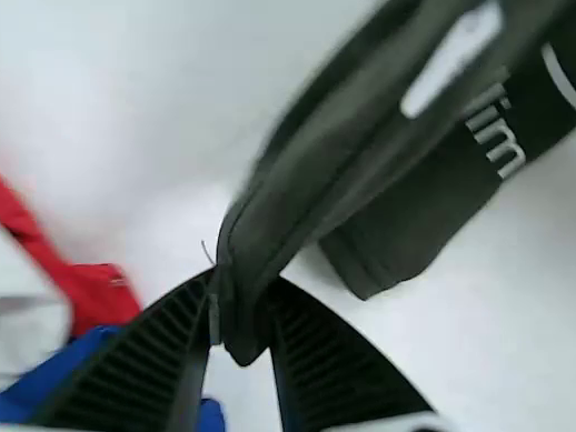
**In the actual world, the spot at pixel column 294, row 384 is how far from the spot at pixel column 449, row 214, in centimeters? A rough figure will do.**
That's roughly 14 centimeters.

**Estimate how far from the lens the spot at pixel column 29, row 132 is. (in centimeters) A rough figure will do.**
The depth is 24 centimeters.

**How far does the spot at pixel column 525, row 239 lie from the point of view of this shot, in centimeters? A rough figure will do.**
Estimated at 23 centimeters.

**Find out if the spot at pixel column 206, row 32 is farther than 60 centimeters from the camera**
nope

